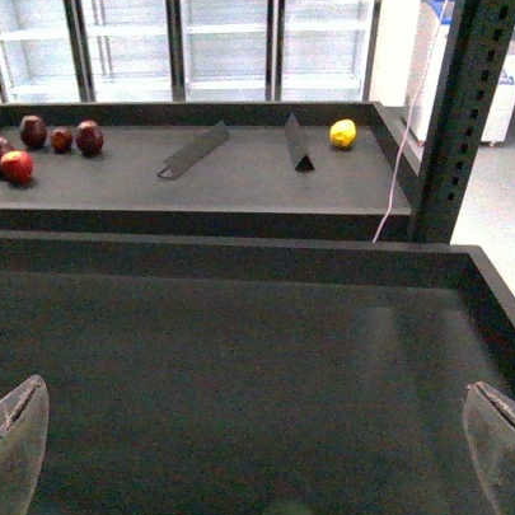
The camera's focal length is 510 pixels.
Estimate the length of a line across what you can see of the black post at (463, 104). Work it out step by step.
Real span ≈ 7.3 cm
Opposite edges: (437, 96), (488, 112)
Span in the image = √((488 - 437)² + (112 - 96)²) = 53 px
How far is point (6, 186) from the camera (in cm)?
117.6
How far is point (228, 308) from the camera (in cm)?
78.2
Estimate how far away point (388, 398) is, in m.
0.63
